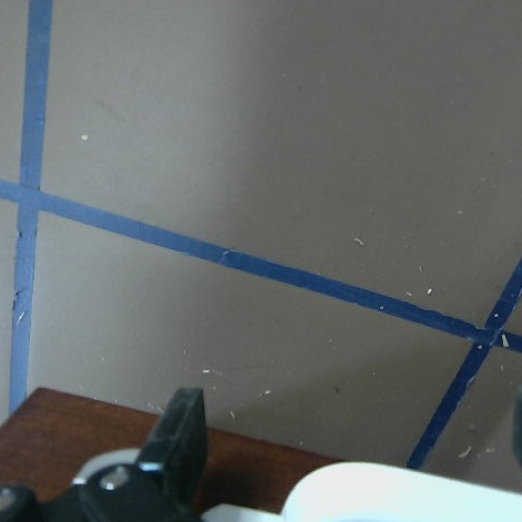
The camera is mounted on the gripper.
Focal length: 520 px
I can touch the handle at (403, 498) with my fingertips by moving 0.015 m to the right, 0.037 m down and 0.000 m back.
